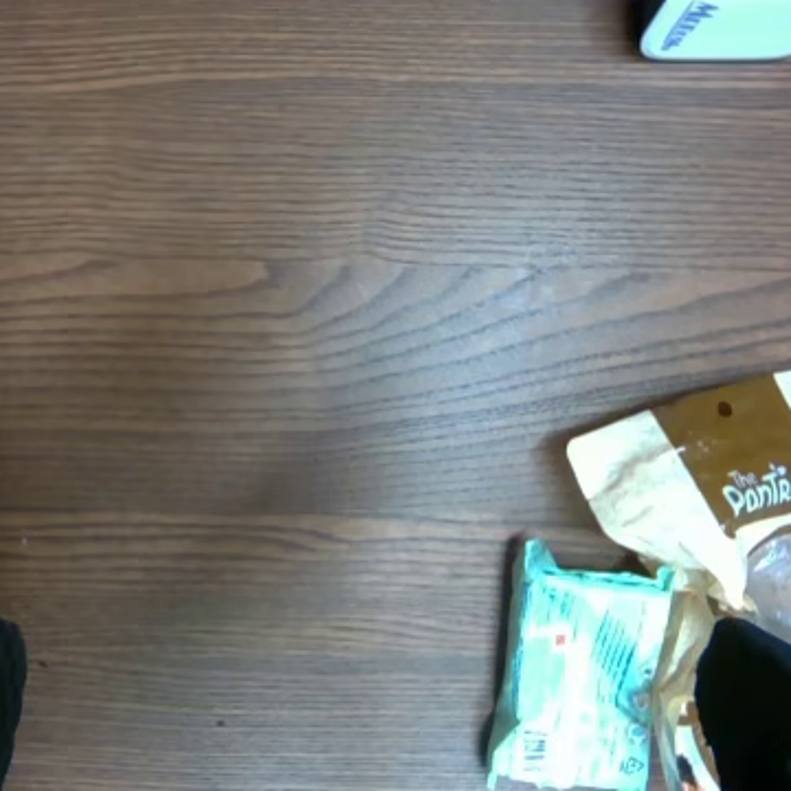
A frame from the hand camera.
Is the statement 'the white barcode scanner is to the left of the gripper, as the camera sees it' true or false?
Answer: false
Suppose a robot drags the white barcode scanner a little to the left. Relative to the image, is that away from the centre or toward the centre?
Answer: toward the centre
